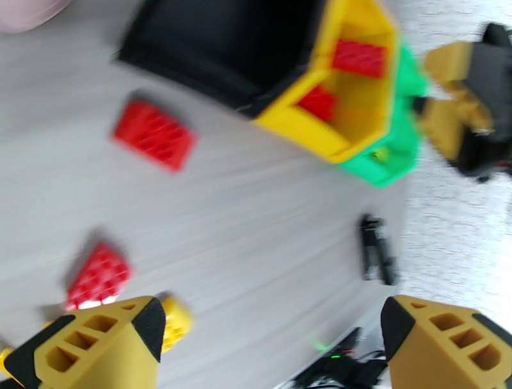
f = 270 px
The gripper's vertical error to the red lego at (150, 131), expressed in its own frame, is 42mm up.
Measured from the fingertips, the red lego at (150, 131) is 143mm away.
